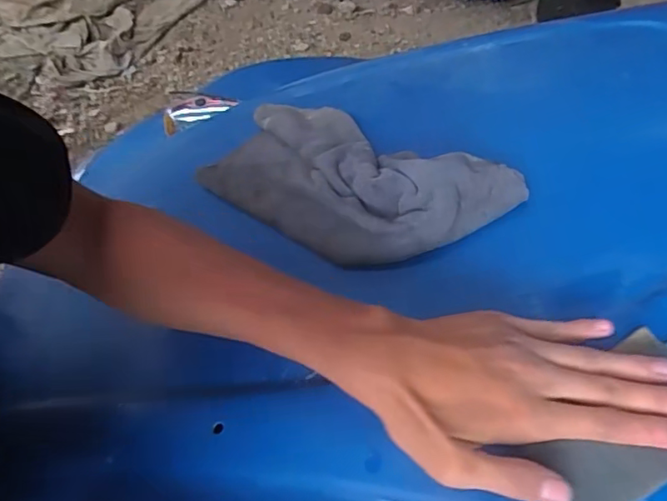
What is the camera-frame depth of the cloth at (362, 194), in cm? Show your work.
Edges: (254, 110), (525, 200)
Real size parallel to the image plane ≈ 25.5 cm
Apparent size = √((525 - 254)² + (200 - 110)²) = 286 px
Focal length ≈ 560 px
Distance from the camera = focal length × real size / apparent size = 560 × 25.5 / 286 = 49.9 cm
